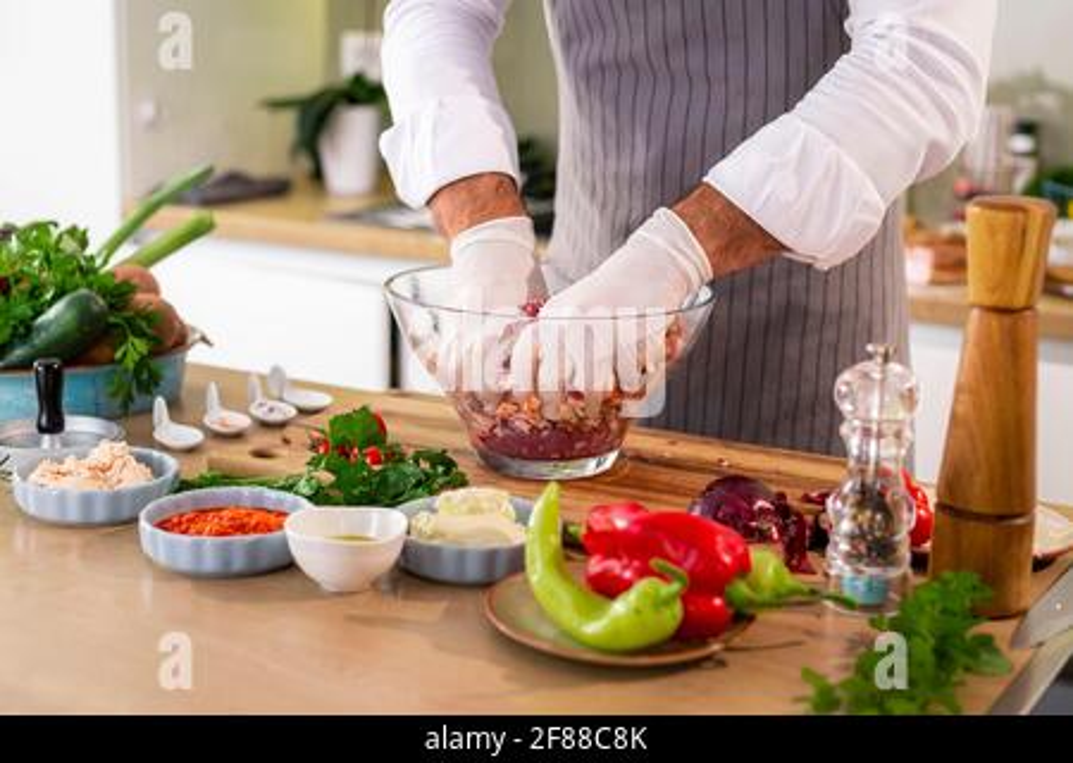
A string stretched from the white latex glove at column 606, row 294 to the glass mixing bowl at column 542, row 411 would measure 0.11 m.
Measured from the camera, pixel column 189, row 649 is 1.74 m away.
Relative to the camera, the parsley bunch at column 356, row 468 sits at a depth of 1.98 m.
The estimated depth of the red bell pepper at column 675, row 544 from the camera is 1.74 m.
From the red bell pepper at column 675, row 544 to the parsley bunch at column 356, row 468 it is 0.33 m.
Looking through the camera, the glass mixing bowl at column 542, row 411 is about 2.06 m away.
